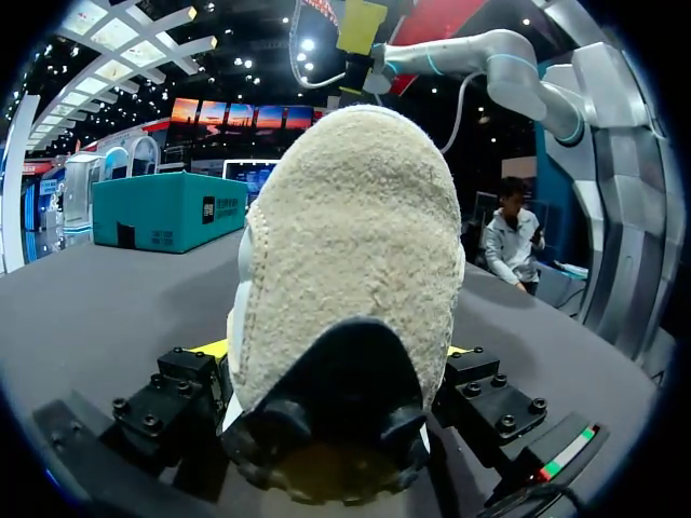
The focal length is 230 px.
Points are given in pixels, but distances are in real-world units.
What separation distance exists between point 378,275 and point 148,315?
0.664ft

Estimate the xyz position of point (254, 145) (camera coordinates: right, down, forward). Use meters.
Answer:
(-1.904, -2.565, 4.473)

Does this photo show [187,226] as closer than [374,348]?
No

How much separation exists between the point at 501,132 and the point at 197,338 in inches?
206.20

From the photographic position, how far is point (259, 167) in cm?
461.8

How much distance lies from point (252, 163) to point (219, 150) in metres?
0.90

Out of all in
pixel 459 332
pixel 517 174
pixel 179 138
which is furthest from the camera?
pixel 179 138

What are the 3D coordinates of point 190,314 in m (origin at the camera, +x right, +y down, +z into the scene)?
(-0.129, 0.049, 0.165)

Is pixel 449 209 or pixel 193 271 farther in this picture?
pixel 193 271

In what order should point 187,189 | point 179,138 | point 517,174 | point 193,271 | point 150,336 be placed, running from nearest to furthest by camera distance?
1. point 150,336
2. point 193,271
3. point 187,189
4. point 517,174
5. point 179,138

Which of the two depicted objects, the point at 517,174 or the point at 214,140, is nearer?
the point at 517,174

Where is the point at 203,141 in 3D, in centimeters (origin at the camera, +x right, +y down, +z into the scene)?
(-316.2, -273.4, 416.5)

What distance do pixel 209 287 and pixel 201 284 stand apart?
0.01 m

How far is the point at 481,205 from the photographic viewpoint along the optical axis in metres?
2.05

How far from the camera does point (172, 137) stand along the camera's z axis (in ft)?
12.85

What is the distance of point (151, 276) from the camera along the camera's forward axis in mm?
218

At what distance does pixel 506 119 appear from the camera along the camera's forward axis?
2.83 m

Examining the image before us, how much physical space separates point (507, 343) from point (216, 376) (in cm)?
22.7

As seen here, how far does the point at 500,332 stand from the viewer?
0.18 meters

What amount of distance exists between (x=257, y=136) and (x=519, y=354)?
5.53 metres

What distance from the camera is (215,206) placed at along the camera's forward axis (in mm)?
440

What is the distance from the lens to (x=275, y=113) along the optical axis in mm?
4371

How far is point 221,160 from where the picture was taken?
173.17 inches
